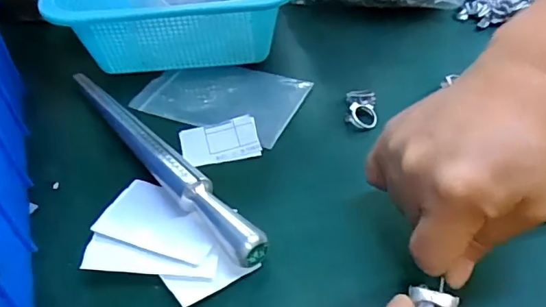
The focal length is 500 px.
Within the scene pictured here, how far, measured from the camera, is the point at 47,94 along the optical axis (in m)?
0.41

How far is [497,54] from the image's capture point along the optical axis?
0.810ft

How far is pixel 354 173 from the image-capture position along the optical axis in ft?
1.10

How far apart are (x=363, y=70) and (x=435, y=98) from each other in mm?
161

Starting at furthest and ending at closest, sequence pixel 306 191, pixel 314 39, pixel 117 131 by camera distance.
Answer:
1. pixel 314 39
2. pixel 117 131
3. pixel 306 191

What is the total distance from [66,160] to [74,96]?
63mm

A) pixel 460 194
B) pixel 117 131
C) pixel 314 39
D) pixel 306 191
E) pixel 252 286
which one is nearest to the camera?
pixel 460 194

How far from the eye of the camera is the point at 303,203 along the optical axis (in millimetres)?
318

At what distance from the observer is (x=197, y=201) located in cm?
30.7

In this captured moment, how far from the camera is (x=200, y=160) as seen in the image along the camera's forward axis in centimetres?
35.3

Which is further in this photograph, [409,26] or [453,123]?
[409,26]

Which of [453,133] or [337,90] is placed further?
[337,90]

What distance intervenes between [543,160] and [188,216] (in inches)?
7.79

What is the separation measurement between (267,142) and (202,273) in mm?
114

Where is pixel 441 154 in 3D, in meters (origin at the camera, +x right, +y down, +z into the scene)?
(0.076, 0.000, 0.227)

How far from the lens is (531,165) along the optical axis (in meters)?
0.22

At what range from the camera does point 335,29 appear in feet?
1.53

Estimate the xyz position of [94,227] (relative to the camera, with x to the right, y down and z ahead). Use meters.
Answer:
(-0.108, 0.045, 0.305)

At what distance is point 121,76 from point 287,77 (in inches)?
5.50

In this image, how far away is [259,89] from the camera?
0.40m

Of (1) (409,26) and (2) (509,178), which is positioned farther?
(1) (409,26)

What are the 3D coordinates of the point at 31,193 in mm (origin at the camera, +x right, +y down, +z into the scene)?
(-160, 27, 335)

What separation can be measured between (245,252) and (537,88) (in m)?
0.16
